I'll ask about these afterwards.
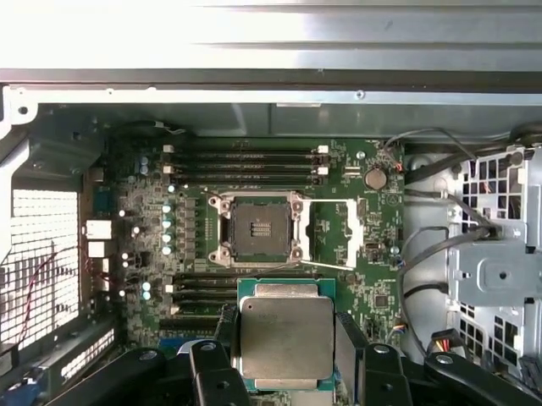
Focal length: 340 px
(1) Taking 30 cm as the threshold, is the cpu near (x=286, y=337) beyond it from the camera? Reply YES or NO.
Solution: NO
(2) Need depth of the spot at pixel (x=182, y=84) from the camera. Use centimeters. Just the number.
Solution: 18.8
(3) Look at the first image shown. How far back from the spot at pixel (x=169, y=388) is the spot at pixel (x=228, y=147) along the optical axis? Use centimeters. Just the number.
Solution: 24.3
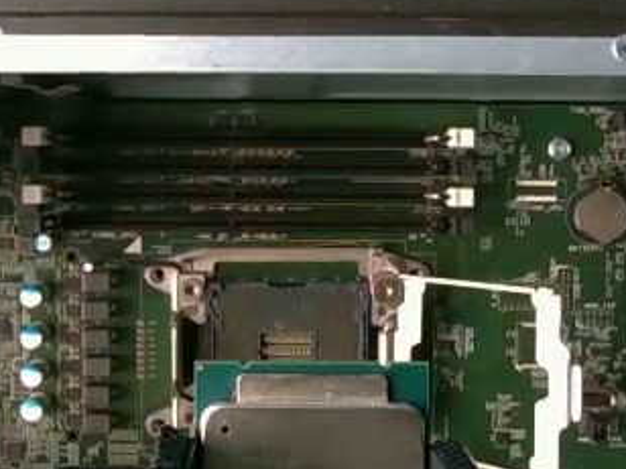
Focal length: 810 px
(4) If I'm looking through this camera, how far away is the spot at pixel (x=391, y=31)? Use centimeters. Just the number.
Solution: 14.6
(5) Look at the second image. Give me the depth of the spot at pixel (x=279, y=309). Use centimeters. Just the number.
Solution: 29.8
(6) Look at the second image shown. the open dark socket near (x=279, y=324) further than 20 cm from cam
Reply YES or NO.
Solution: YES
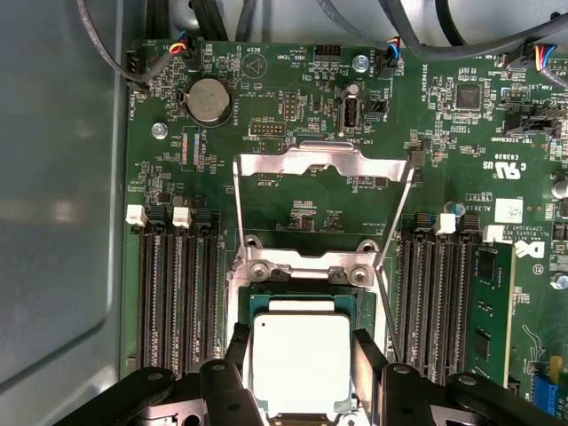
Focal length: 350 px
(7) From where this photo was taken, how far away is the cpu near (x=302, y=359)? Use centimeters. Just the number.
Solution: 14.9
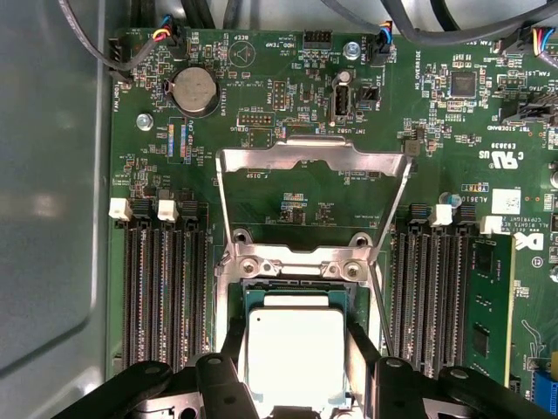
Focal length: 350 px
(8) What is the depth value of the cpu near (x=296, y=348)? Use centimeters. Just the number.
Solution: 15.3
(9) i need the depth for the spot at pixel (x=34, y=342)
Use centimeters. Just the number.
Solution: 12.0
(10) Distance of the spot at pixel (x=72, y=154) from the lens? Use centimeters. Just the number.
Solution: 13.9
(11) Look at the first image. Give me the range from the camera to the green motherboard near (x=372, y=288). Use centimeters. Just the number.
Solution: 34.2
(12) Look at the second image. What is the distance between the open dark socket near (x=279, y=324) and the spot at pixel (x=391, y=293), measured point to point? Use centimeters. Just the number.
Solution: 4.2
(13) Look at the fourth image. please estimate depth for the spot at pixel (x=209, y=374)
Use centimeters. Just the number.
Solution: 10.0
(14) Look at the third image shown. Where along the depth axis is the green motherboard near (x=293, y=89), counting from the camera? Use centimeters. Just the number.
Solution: 17.0
